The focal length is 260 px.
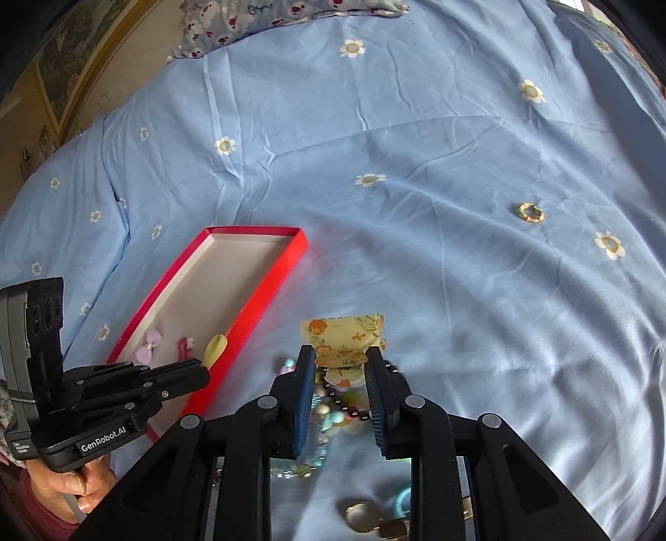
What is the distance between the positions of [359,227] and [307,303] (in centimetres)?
9.9

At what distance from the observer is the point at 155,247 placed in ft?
1.74

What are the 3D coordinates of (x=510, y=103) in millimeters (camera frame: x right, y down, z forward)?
(277, -272, 273)

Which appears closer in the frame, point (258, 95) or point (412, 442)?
point (412, 442)

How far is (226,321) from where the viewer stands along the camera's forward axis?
0.27 m

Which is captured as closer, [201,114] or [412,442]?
[412,442]

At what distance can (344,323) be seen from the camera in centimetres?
12.2

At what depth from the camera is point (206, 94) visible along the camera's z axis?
1.391ft

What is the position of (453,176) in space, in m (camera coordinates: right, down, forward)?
(0.155, -0.123, 0.294)

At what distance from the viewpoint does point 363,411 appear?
155mm

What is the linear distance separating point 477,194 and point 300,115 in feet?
1.13

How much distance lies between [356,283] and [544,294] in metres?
0.17

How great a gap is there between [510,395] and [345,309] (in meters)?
0.15

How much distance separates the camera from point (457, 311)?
0.18 metres

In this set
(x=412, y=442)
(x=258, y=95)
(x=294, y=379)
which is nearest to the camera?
(x=412, y=442)

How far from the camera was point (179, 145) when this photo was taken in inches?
19.18

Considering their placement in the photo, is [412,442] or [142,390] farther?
[142,390]

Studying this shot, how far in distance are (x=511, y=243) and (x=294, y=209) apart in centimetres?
27.6

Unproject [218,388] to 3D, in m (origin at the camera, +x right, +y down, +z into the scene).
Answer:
(-0.107, 0.108, 0.206)

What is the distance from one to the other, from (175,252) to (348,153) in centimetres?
39.2

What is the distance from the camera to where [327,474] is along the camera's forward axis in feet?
0.42

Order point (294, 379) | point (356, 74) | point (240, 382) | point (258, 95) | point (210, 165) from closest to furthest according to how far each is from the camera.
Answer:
point (294, 379), point (240, 382), point (356, 74), point (258, 95), point (210, 165)

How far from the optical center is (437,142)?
1.088 feet
